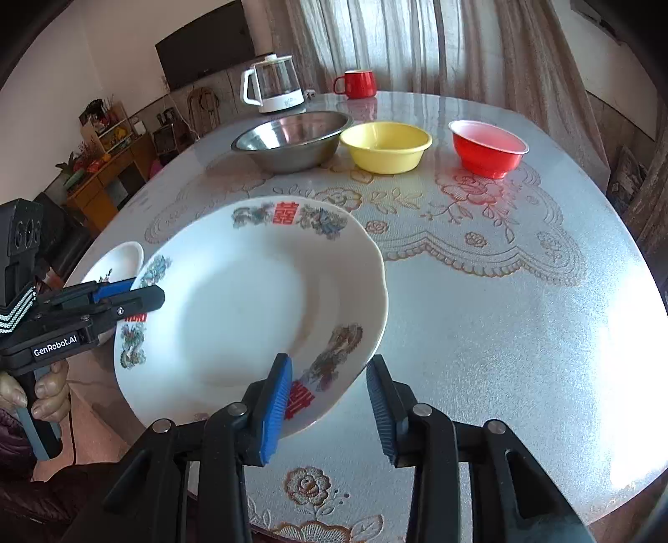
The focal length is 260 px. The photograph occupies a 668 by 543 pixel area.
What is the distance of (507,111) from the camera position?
487 mm

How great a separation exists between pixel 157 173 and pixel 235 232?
487 millimetres

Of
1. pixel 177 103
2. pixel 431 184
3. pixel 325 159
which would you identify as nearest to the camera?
pixel 431 184

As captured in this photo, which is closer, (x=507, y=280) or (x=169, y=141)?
(x=507, y=280)

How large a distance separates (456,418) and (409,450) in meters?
0.084

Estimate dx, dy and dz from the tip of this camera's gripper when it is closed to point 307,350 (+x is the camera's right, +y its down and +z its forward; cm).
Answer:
(-1.4, -0.1, 2.7)

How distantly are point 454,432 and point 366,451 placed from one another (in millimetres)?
79

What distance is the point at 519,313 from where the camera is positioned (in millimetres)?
156

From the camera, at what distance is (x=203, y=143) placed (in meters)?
0.527

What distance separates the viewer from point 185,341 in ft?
0.569

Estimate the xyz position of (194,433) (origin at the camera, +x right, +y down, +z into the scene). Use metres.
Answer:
(-0.045, 0.047, 0.068)

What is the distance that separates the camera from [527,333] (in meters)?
0.146

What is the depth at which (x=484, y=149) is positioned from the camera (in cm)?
22.3

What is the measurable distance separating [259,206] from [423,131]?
0.235 meters

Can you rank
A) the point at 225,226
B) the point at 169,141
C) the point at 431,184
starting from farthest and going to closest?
the point at 169,141, the point at 431,184, the point at 225,226

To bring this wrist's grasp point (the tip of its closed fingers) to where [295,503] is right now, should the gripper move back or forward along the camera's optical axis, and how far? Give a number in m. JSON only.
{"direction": "back", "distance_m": 0.020}

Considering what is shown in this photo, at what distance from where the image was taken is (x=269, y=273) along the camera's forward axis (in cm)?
19.9

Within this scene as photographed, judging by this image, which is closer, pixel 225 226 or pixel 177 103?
pixel 225 226

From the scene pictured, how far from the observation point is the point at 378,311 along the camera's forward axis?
13.2 centimetres

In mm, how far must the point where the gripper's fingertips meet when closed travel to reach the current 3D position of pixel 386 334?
53

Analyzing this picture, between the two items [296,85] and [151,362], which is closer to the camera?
[151,362]

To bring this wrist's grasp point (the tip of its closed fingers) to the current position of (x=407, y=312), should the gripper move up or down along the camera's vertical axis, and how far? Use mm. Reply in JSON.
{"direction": "up", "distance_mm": 23}

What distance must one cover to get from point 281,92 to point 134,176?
8.962 ft

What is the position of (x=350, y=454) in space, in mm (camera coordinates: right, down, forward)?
(13, 91, 124)

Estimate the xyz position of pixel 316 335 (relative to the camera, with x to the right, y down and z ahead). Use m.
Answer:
(-0.008, 0.027, 0.162)

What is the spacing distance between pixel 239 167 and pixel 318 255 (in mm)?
283

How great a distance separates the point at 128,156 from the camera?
6.002 feet
